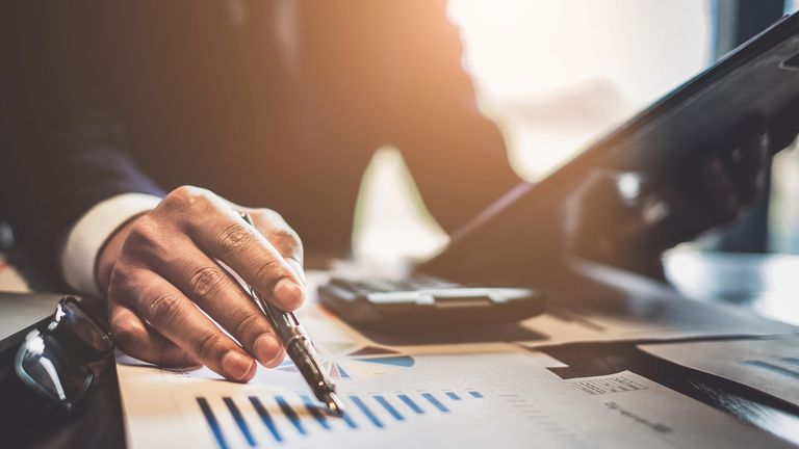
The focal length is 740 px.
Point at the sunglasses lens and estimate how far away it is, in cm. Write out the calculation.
Pixel: (51, 371)
Opposite edges: (22, 345), (81, 396)
Span in the image = √((81 − 22)² + (396 − 345)²) = 78 px
Real span ≈ 3.9 cm
Depth = focal length × real span / span in the image = 740 × 3.9 / 78 = 37.0 cm
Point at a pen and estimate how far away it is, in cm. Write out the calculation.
Pixel: (298, 347)
Opposite edges: (239, 212), (337, 414)
Span in the image = √((337 − 239)² + (414 − 212)²) = 225 px
Real span ≈ 11.9 cm
Depth = focal length × real span / span in the image = 740 × 11.9 / 225 = 39.1 cm
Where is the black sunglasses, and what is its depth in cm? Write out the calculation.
Pixel: (63, 354)
Opposite edges: (41, 396), (85, 313)
Span in the image = √((85 − 41)² + (396 − 313)²) = 94 px
Real span ≈ 4.9 cm
Depth = focal length × real span / span in the image = 740 × 4.9 / 94 = 38.6 cm
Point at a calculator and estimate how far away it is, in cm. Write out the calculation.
Pixel: (426, 301)
Opposite edges: (319, 299), (544, 306)
Span in the image = √((544 − 319)² + (306 − 299)²) = 225 px
Real span ≈ 16.0 cm
Depth = focal length × real span / span in the image = 740 × 16.0 / 225 = 52.6 cm
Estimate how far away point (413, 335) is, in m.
0.522
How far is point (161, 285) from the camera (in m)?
0.447
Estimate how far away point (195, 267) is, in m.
0.442
